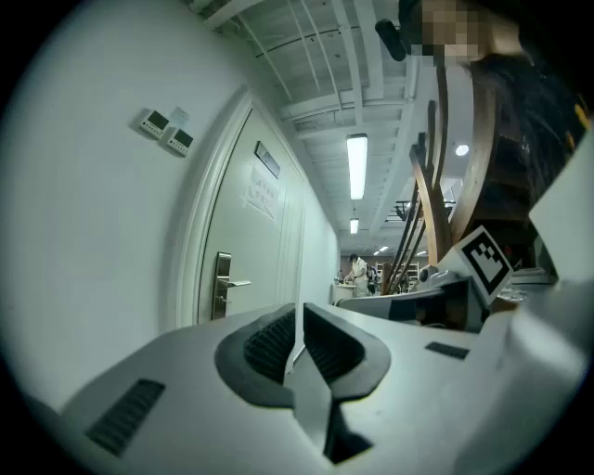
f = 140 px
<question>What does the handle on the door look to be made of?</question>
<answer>Shiny metal</answer>
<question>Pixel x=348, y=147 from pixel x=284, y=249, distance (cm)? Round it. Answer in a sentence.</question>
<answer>Measured in 3D, the distance from pixel x=348, y=147 to pixel x=284, y=249 is 112cm.</answer>
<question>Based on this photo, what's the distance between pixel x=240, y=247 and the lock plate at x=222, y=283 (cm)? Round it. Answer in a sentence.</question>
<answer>distance from pixel x=240, y=247 to the lock plate at x=222, y=283 is roughly 20cm</answer>
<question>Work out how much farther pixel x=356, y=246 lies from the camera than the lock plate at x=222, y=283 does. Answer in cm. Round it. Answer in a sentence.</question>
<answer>The front-to-back separation from the lock plate at x=222, y=283 back to pixel x=356, y=246 is 373cm.</answer>
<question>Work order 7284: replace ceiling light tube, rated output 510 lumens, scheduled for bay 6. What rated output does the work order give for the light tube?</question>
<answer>The work order gives a rated output of 510 lumens.</answer>
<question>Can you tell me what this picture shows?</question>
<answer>It's a fisheye view over a pale gripper in an indoor space, with a closed door and white wall on the left, ceiling lights above, and people on the right and in the background.</answer>
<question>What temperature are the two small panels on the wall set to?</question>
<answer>I can't tell what temperature they are set to from this photo.</answer>
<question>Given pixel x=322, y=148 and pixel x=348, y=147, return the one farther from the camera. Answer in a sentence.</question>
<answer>Depth comparison of pixel x=322, y=148 and pixel x=348, y=147: the farther is pixel x=322, y=148.</answer>
